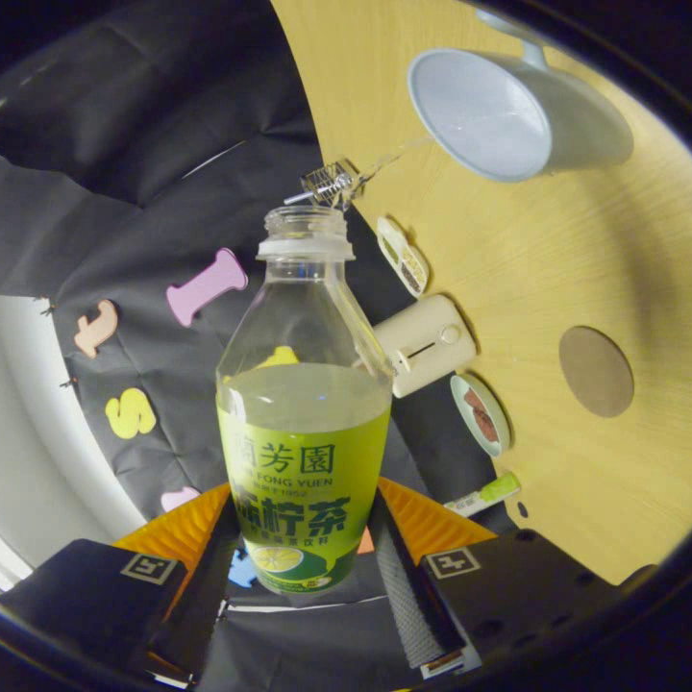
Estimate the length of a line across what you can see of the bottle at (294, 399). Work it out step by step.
Actual span ~ 5.5 cm
Edge pixels: (217, 399), (390, 399)
Span in the image = 390 - 217 = 173 px
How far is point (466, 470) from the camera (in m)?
0.696
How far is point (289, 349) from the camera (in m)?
0.090
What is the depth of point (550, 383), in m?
0.325
